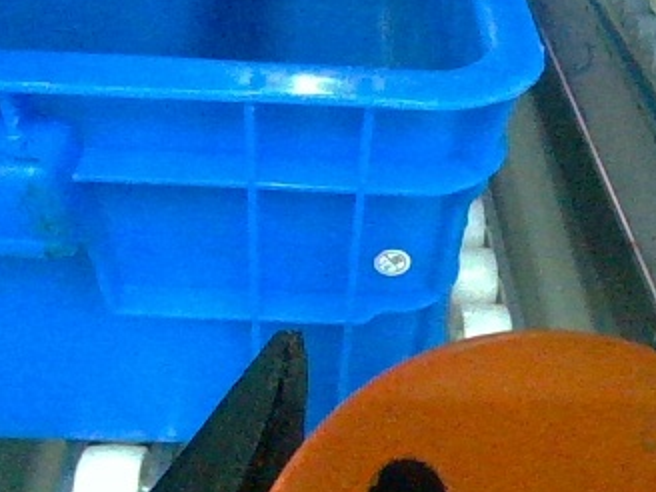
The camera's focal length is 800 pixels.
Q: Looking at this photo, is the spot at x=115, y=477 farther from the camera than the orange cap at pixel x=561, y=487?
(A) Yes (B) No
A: A
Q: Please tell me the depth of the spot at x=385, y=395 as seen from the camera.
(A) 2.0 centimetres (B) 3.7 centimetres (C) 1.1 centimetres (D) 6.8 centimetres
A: D
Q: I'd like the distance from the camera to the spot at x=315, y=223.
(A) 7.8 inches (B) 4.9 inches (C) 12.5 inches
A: A
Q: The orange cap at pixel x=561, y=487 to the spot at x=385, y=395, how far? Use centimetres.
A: 1.6 centimetres
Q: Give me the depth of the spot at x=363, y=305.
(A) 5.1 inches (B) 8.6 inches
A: B
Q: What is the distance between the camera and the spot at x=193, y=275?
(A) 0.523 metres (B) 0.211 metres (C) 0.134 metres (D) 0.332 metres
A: B
